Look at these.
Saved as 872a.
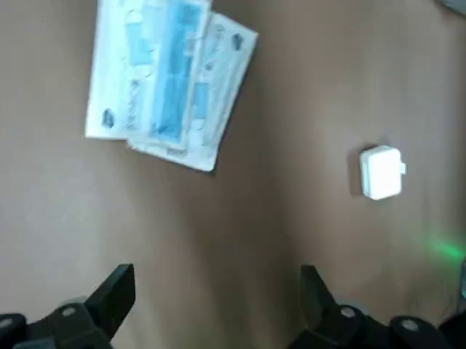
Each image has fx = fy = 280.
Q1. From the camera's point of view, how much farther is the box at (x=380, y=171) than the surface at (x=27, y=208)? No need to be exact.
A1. 19 cm

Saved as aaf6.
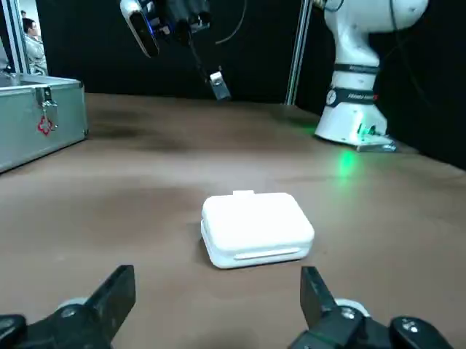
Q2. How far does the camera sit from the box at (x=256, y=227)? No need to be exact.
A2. 28 cm

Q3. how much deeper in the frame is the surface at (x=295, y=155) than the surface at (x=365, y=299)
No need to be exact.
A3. 39 cm

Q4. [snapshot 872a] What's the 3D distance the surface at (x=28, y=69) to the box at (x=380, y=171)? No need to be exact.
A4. 65 cm

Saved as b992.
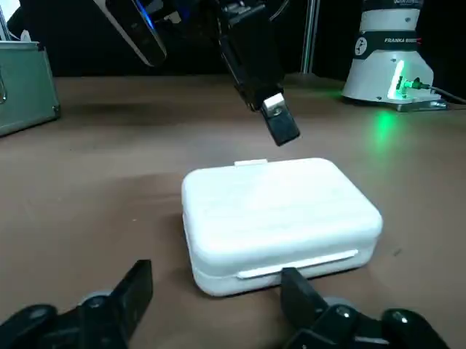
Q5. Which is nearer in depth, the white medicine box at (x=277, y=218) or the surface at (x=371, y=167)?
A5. the white medicine box at (x=277, y=218)

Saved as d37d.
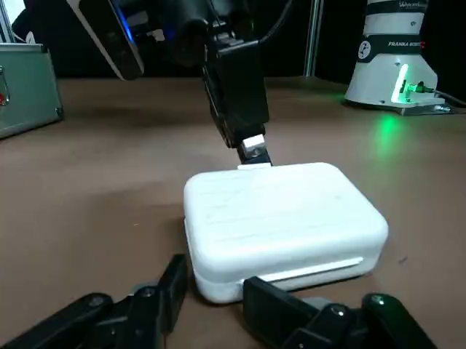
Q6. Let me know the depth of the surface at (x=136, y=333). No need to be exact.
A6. 8 cm

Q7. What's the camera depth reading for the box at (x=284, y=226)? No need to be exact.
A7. 14 cm

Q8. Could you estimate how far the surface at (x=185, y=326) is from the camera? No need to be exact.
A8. 14 cm

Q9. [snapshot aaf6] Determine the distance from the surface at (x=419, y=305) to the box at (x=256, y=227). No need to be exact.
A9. 16 cm

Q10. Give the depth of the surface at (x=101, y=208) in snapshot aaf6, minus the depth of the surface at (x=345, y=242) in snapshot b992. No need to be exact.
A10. 21 cm

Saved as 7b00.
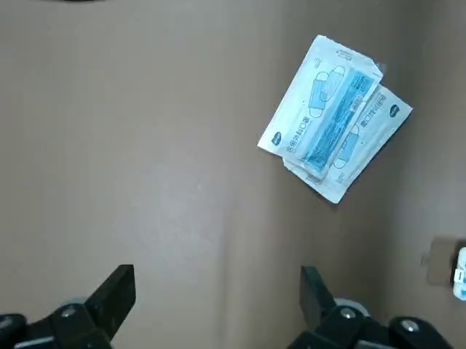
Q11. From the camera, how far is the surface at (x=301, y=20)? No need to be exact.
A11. 55 cm

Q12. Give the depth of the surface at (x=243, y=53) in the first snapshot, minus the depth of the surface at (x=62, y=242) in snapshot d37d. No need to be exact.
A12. 28 cm

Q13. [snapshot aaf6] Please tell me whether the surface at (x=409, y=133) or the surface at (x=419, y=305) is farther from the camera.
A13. the surface at (x=409, y=133)

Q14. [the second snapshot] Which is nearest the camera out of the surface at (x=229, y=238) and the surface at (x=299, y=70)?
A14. the surface at (x=229, y=238)

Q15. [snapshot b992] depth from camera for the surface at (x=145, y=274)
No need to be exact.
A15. 14 cm

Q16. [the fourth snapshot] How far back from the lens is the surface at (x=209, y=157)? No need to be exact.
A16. 34 cm

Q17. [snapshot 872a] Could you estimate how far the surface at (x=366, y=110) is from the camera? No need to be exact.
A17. 60 cm

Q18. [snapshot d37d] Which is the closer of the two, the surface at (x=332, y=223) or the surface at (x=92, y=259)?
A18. the surface at (x=332, y=223)

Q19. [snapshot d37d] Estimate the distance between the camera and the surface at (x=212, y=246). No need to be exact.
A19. 13 cm

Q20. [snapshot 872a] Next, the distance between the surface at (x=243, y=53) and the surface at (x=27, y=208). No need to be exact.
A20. 41 cm

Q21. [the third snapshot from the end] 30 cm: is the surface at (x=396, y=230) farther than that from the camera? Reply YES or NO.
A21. NO

